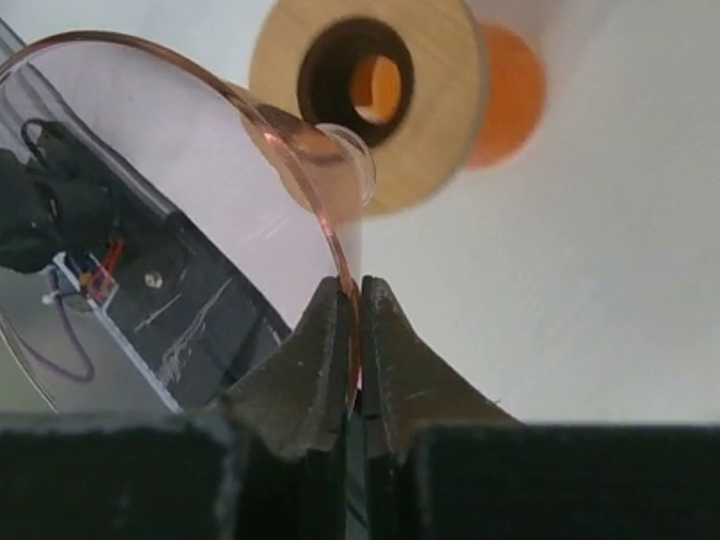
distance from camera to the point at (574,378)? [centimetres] 42.2 centimetres from the camera.
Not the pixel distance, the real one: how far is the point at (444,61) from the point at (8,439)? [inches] Around 10.8 inches.
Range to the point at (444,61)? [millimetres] I'd say 286 millimetres.
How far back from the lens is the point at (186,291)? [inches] It's about 7.3 inches away.
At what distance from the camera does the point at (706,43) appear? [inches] It's roughly 14.1 inches from the lens.
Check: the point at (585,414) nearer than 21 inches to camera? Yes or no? yes
